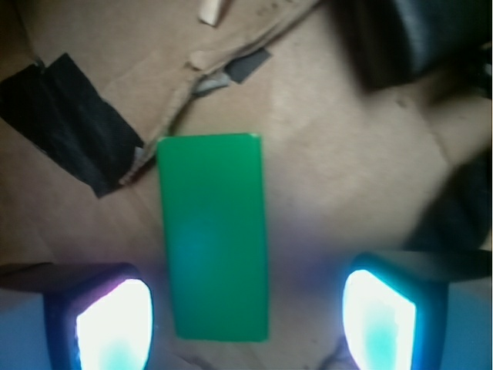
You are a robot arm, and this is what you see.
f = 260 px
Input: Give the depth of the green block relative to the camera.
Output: The green block sits about 0.070 m away.
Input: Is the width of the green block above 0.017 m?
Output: yes
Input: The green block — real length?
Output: Somewhere around 0.060 m.
